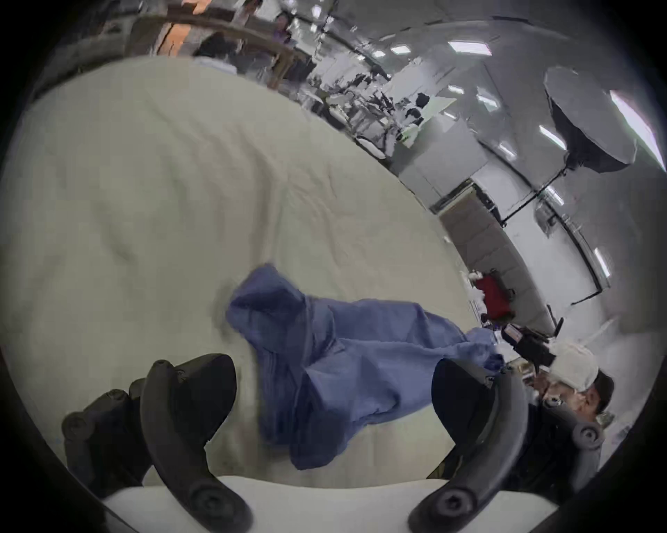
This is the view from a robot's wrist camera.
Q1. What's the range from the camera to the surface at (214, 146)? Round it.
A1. 18 cm or so.

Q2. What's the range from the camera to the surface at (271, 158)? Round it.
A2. 25 cm or so.

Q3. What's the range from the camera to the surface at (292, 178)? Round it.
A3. 26 cm or so.

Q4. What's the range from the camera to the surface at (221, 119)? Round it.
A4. 22 cm or so.

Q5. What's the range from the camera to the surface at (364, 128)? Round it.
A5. 306 cm or so.

